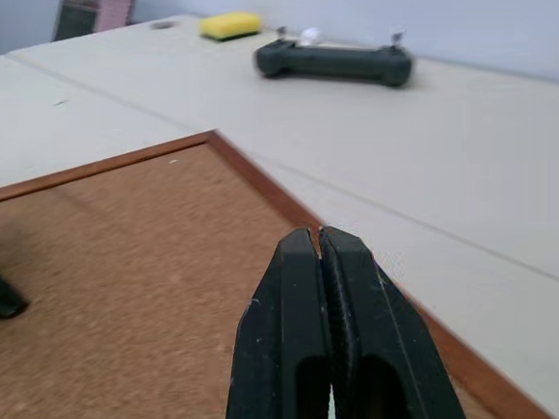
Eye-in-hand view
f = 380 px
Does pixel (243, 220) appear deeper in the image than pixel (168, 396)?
yep
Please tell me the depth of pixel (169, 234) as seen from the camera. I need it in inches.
9.5
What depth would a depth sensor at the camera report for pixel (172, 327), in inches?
7.3
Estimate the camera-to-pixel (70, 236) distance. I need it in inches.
9.5
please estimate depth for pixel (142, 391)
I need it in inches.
6.3
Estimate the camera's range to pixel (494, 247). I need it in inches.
9.6
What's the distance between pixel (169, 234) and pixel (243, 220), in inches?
1.9
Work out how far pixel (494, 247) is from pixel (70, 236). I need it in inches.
10.7
